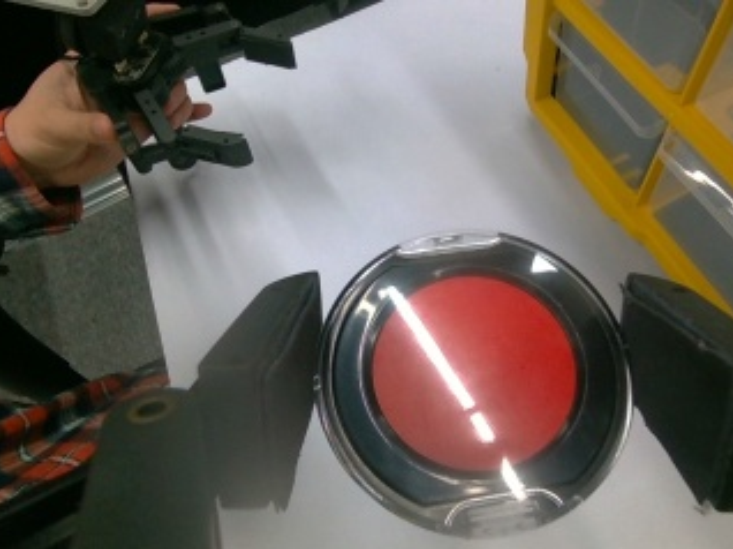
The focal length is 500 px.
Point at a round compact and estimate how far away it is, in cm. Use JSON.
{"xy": [473, 374], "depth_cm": 9.1}
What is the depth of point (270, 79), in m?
0.492
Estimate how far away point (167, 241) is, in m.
0.419
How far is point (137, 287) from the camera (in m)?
1.309
